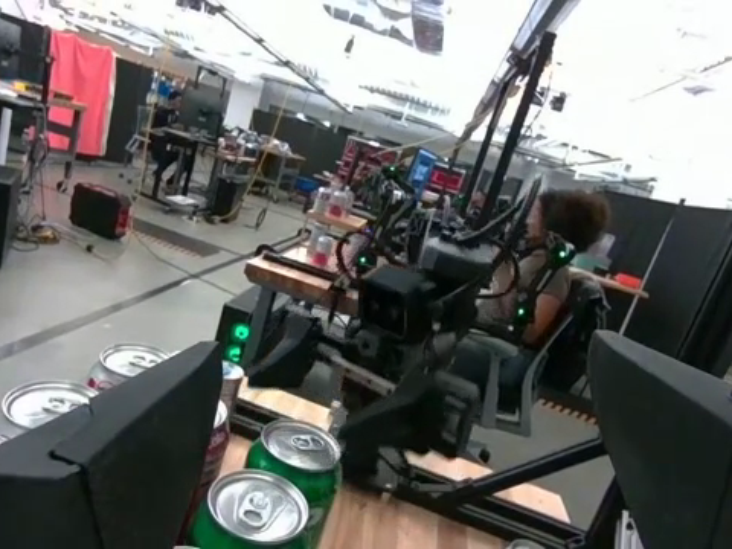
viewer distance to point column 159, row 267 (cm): 394.0
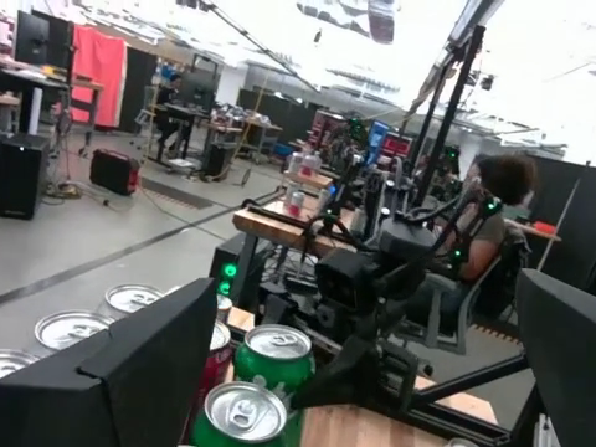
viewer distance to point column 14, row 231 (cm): 290.4
